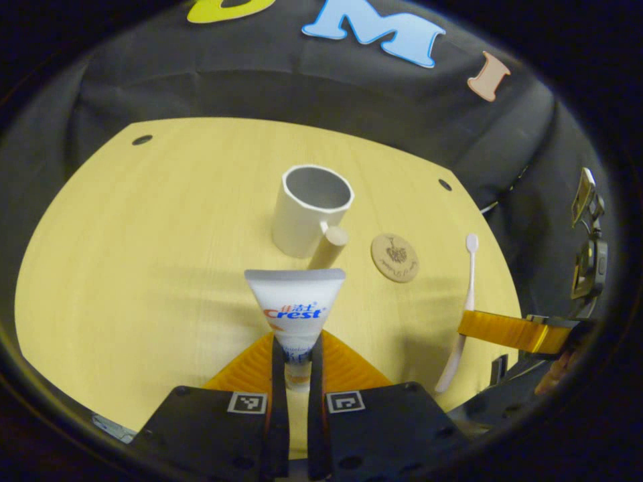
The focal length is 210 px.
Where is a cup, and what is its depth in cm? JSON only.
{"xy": [311, 209], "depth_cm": 20.8}
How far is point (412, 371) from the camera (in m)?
0.21
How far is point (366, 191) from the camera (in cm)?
40.7
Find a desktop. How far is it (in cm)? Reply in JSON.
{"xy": [136, 268], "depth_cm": 22.0}
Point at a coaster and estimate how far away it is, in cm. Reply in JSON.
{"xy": [395, 257], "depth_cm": 32.1}
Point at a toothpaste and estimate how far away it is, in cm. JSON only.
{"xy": [295, 308], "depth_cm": 9.1}
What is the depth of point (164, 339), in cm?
18.2
